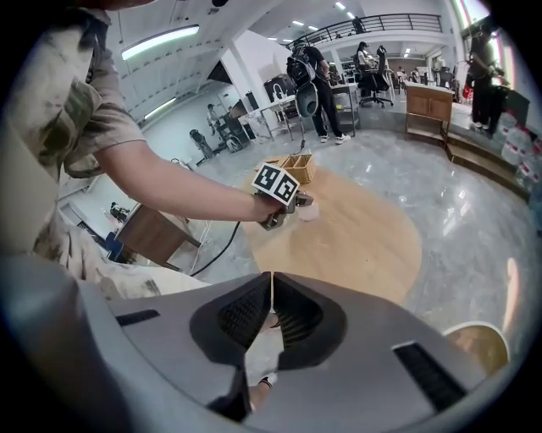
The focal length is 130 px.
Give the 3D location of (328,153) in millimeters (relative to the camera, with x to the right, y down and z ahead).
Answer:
(768, -812, 1606)

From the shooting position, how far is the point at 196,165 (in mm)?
4749

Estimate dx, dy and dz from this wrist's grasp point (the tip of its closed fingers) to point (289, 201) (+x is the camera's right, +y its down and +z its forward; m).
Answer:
(0.047, -0.078, 0.202)

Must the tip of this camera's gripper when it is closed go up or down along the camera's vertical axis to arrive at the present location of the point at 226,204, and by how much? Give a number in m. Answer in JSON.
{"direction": "up", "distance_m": 0.069}

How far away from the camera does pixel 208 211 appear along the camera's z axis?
0.244 meters

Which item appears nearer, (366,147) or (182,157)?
(366,147)

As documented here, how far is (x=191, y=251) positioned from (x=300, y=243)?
1478 mm

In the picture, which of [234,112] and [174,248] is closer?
[174,248]

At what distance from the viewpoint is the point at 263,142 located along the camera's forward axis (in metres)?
3.053

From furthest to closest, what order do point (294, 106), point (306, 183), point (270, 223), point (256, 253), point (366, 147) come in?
point (294, 106)
point (366, 147)
point (306, 183)
point (256, 253)
point (270, 223)

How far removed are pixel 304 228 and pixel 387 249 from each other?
0.273 m

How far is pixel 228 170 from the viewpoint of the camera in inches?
104.29

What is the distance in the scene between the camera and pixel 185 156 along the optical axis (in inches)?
173.50

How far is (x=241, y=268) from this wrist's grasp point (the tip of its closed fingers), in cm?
99.8

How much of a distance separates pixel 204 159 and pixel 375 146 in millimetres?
5679

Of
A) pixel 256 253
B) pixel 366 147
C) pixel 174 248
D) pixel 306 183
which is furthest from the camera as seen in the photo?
pixel 366 147

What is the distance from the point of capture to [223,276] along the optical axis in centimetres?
99.6

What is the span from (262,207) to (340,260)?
0.880 feet

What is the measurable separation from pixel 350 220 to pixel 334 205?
85 mm

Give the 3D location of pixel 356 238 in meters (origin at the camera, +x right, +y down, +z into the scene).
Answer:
(0.255, 0.083, 0.348)

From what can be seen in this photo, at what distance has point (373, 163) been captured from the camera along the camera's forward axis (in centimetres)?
115.1

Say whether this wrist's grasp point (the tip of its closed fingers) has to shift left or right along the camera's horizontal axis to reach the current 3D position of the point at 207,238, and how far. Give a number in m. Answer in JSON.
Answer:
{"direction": "left", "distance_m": 0.779}

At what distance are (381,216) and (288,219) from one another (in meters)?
0.339

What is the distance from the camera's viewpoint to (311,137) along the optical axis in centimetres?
219.8

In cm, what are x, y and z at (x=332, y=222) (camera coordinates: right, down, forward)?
(20.6, 3.8, 41.8)

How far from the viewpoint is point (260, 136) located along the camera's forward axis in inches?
119.09

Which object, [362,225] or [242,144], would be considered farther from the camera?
[242,144]
